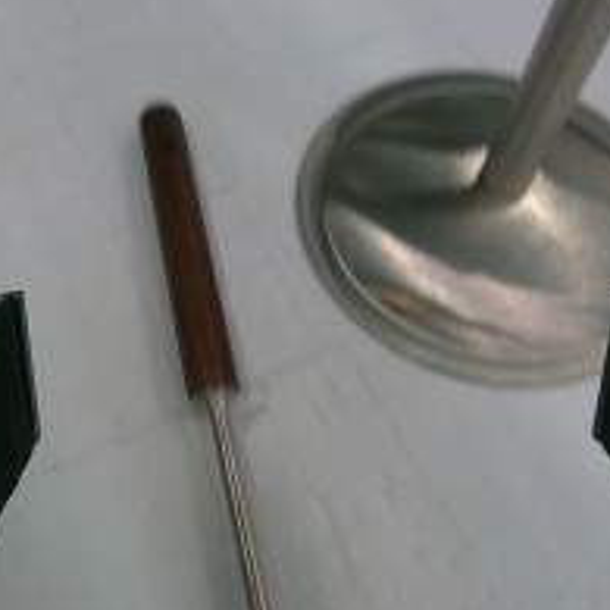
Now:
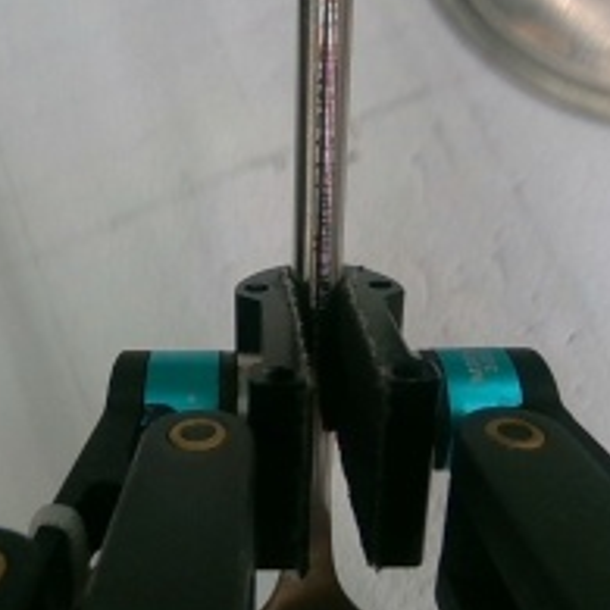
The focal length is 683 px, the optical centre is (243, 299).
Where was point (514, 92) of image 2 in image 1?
[389, 353]
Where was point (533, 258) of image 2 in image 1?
[416, 492]
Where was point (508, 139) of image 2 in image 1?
[387, 391]
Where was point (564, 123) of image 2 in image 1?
[430, 378]
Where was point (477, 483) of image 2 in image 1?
on the gripper
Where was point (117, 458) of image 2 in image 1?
on the gripper
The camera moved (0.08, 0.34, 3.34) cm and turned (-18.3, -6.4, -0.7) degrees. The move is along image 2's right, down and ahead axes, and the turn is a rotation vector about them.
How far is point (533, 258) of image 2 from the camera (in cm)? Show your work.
In image 1: (416, 492)
Lens distortion: small
With the camera's turn undone = (416, 492) rotated by (18.3, 6.4, 0.7) degrees = (491, 274)
Parallax in x = 491 - 533 = -42 px
Pixels from centre = 491 - 243 = 248 px
Depth = (focal length × move right - pixels from centre × move ahead) / parallax = (683 × 0.08 - 248 × 3.34) / (-42) = (54.64 - 828.32) / (-42) = -773.68 / (-42) = 18.4 cm
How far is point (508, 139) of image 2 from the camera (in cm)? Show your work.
In image 1: (387, 391)
Lens distortion: small
With the camera's turn undone = (387, 391) rotated by (18.3, 6.4, 0.7) degrees = (471, 172)
Parallax in x = 471 - 508 = -37 px
Pixels from centre = 471 - 243 = 228 px
Depth = (focal length × move right - pixels from centre × move ahead) / parallax = (683 × 0.08 - 228 × 3.34) / (-37) = (54.64 - 761.52) / (-37) = -706.88 / (-37) = 19.1 cm
